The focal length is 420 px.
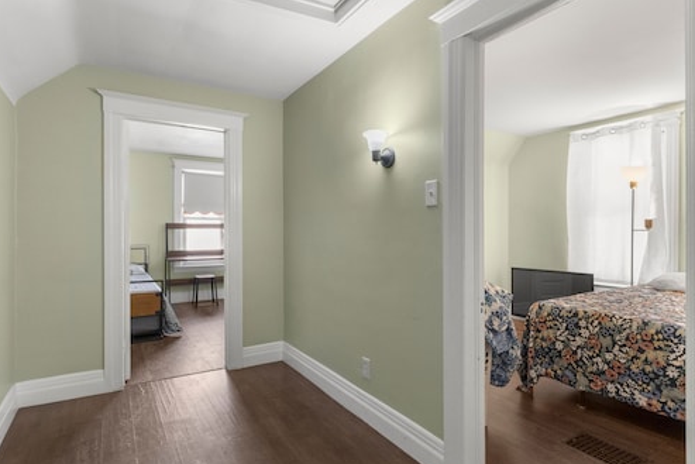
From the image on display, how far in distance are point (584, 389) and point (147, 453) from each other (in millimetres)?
2705

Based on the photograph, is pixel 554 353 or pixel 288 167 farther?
pixel 288 167

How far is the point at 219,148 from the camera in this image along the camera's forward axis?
637 cm

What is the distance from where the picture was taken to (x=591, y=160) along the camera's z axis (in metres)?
4.86

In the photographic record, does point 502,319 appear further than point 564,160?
No

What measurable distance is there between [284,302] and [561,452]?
242cm

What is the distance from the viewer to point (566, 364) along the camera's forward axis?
2840 millimetres

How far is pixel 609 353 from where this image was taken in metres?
2.62

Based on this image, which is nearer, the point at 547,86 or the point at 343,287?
the point at 343,287

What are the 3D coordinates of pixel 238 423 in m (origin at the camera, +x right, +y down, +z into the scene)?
(-0.68, 1.20, 2.57)

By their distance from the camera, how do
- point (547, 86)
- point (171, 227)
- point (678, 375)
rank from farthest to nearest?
point (171, 227) > point (547, 86) > point (678, 375)

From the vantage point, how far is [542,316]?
9.92 feet

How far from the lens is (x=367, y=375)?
259cm

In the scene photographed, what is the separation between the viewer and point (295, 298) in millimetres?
3635

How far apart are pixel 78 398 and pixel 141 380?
1.51 ft

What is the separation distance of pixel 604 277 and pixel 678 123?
172 cm

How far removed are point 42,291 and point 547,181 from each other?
5.39m

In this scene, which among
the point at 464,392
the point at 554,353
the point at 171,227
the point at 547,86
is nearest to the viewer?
the point at 464,392

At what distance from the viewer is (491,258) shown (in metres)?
5.57

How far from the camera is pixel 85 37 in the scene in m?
2.58

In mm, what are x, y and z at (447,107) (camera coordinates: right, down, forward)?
(466, -577, 1959)

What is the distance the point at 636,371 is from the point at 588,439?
503mm

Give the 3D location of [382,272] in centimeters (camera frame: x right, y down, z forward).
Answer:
(21, 24, 247)
